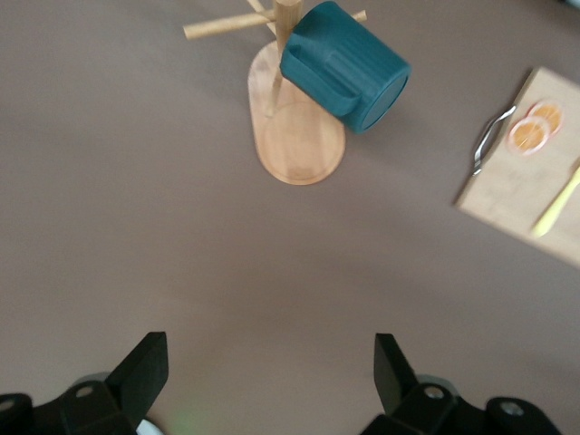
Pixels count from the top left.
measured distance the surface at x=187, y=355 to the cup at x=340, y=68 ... 571 mm
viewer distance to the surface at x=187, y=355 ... 650 mm
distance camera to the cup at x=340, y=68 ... 292 mm
